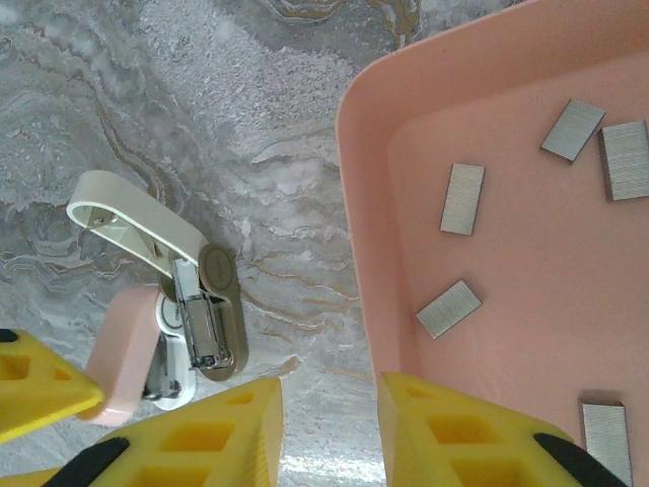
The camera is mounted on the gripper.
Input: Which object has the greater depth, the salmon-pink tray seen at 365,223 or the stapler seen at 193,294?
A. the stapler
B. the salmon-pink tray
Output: A. the stapler
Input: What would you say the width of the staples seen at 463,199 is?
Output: 1.2 cm.
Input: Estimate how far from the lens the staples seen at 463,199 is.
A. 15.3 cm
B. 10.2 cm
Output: A. 15.3 cm
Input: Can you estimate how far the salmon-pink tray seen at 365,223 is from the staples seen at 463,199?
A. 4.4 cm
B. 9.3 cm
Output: A. 4.4 cm
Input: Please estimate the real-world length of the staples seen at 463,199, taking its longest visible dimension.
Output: 2.6 cm.
